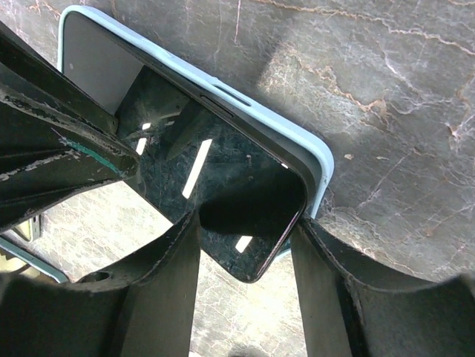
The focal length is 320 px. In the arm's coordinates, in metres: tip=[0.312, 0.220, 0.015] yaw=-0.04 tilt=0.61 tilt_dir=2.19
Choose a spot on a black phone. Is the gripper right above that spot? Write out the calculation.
Black phone: at (217, 169)
Spot straight below the gripper: (248, 215)
Gap right in the image ≈ -0.010 m
Gap up in the image ≈ 0.026 m
Image right, in the arm's axes = (cos(yaw), sin(yaw)) = (cos(-0.04), sin(-0.04)) = (0.999, -0.040)
Image up, in the arm's axes = (-sin(yaw), cos(yaw)) = (0.040, 0.999)
Move = gap right × image right + gap up × image up = -0.010 × (0.999, -0.040) + 0.026 × (0.040, 0.999) = (-0.009, 0.026) m
Goal = tip + move = (0.312, 0.220) + (-0.009, 0.026) = (0.303, 0.246) m
Length of the move = √((-0.009)² + 0.026²) = 0.028 m
Lined up (within 0.02 m)? 0.028 ≥ 0.02, so no
